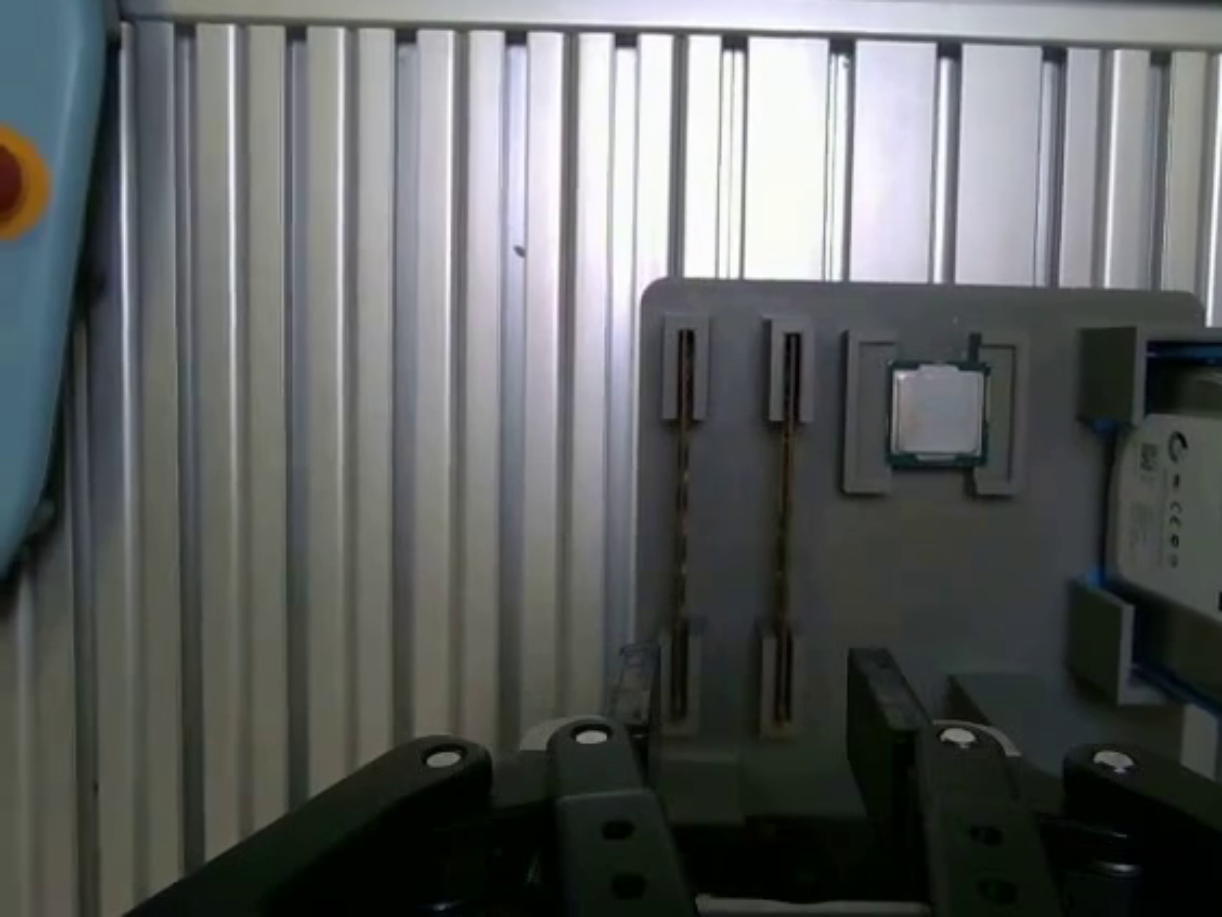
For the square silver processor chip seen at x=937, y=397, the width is 3 cm.
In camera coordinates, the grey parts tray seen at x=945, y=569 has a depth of 31 cm.
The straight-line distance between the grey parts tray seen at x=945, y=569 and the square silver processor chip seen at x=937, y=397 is 7 cm.
